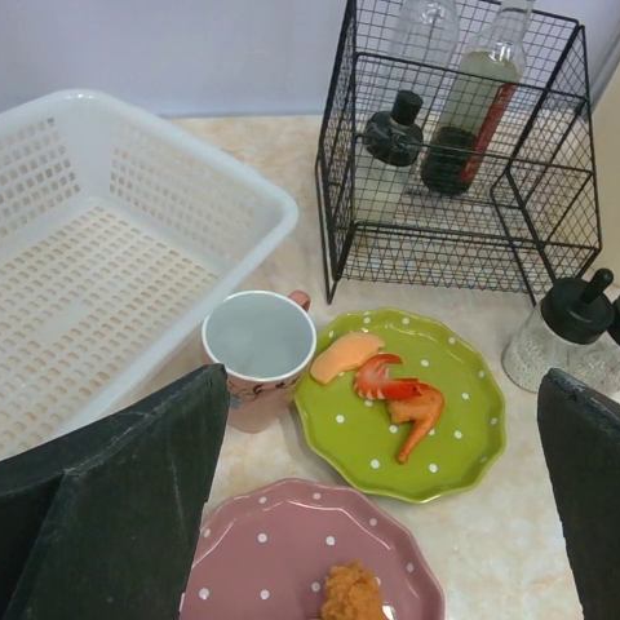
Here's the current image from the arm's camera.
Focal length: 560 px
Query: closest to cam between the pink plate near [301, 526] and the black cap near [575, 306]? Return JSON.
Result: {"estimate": "pink plate"}
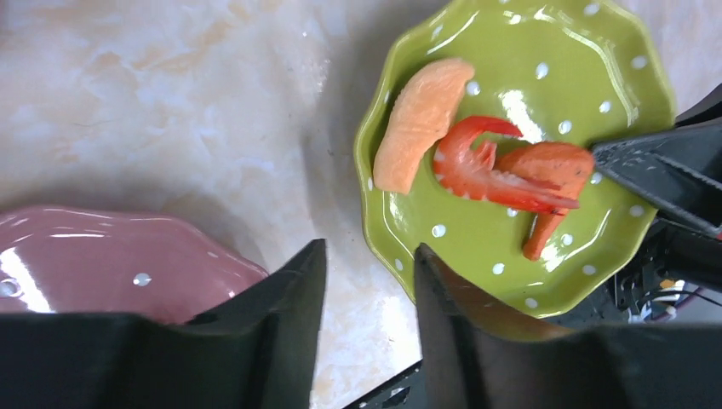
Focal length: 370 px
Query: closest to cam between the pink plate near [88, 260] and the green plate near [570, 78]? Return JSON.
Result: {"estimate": "pink plate"}
